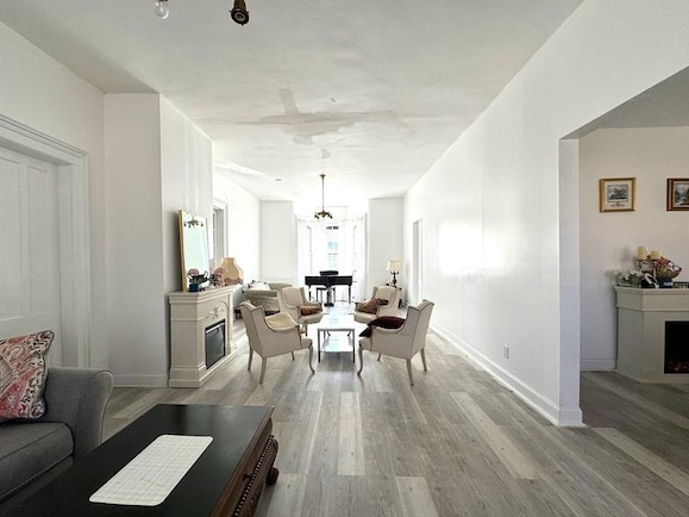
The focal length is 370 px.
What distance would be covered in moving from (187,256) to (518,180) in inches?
140

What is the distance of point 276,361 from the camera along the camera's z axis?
15.8 feet

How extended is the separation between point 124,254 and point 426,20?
139 inches

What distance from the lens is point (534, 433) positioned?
9.14 feet

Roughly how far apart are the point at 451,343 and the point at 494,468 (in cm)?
347

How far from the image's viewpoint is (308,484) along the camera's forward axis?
211 centimetres

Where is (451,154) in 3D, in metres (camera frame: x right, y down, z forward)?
(1.63, -1.59, 5.70)

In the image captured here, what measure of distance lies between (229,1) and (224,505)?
2.85 metres

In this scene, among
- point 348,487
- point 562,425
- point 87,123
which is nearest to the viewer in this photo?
point 348,487

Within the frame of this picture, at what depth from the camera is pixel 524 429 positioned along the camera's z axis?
2845 mm

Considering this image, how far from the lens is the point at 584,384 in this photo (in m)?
3.86

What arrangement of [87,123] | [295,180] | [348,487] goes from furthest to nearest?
[295,180] > [87,123] > [348,487]

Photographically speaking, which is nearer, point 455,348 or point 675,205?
point 675,205

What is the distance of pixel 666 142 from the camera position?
14.0ft

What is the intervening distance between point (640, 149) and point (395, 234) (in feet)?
21.0

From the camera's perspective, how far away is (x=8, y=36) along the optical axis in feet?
8.78

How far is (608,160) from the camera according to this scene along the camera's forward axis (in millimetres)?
4324

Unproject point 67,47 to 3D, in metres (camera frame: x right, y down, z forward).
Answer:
(-2.25, -1.71, 2.94)

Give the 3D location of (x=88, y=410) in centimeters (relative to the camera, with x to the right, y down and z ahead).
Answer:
(-137, 81, 190)

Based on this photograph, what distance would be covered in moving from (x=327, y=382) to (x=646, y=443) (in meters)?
2.63

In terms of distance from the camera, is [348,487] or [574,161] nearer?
[348,487]

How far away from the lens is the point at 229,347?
485 cm

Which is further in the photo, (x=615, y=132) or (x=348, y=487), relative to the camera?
(x=615, y=132)
